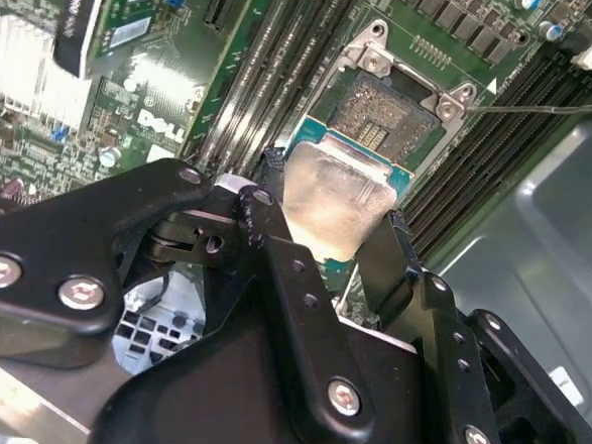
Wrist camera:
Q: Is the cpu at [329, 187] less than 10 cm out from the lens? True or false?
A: false
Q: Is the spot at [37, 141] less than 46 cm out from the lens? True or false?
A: true
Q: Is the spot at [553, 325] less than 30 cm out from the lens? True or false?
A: true
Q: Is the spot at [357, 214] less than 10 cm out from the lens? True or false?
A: false
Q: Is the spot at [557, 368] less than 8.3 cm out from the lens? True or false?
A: false
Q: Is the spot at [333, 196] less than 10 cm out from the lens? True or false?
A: false
